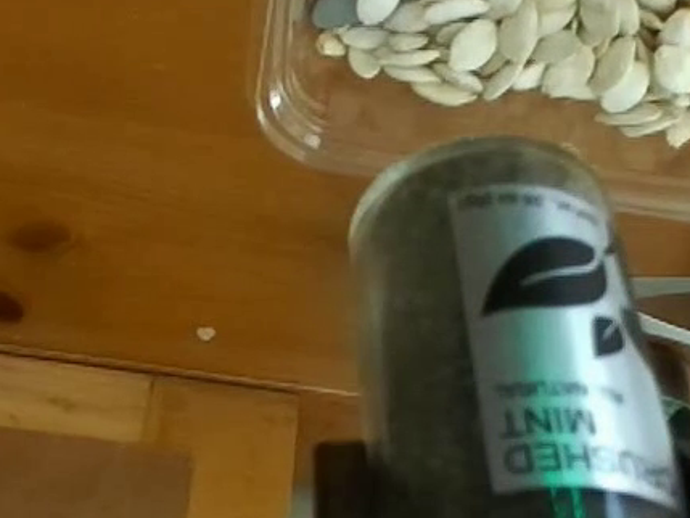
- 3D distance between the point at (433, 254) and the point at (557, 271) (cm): 1.7
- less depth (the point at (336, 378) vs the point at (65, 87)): point at (65, 87)
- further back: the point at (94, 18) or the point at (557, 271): point at (94, 18)
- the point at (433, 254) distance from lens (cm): 16.4
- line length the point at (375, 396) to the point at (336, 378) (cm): 41.0
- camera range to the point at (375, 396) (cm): 15.9
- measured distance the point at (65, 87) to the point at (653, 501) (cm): 35.0
